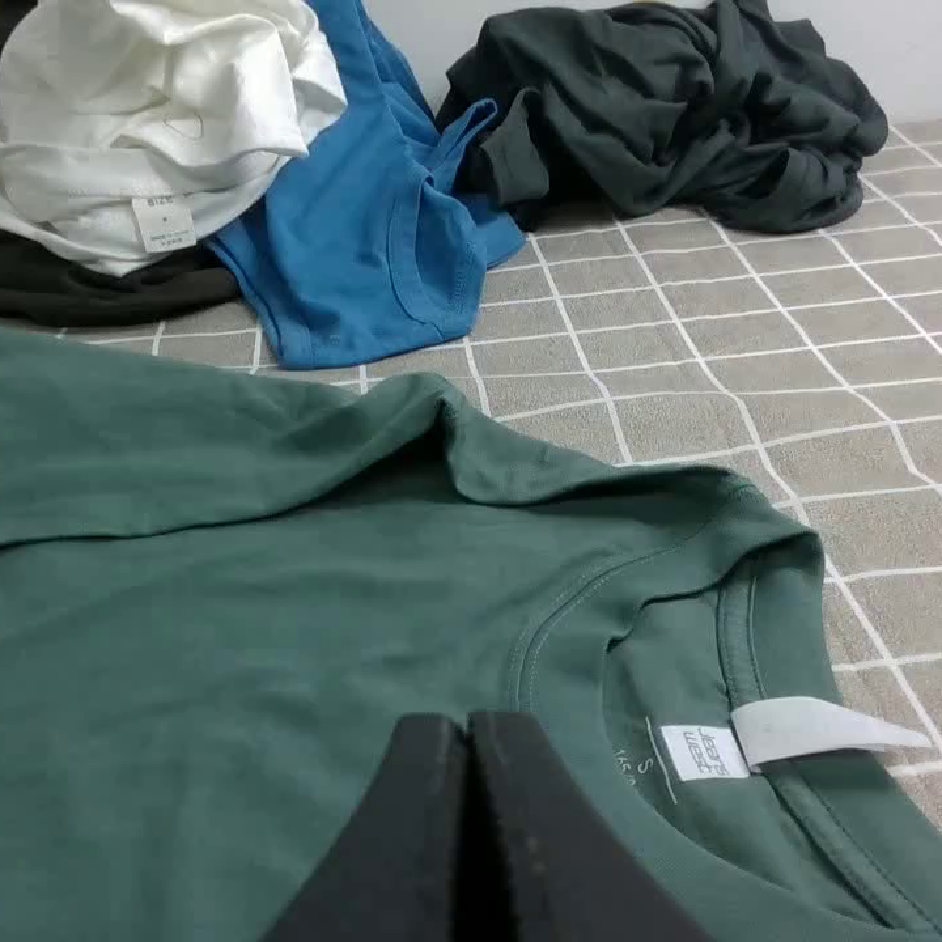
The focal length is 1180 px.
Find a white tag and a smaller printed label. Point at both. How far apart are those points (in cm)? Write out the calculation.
White tag: at (823, 730), depth ≈ 31.0 cm
Smaller printed label: at (704, 752), depth ≈ 31.4 cm
Gap in the image plane ≈ 3.1 cm
Depth gap = 31.4 − 31.0 = 0.4 cm
Total distance = √(gap in the image plane² + depth gap²) = √(3.1² + 0.4²) = 3.1 cm
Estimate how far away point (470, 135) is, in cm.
60.3
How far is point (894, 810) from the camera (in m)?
0.292
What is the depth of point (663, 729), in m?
0.322
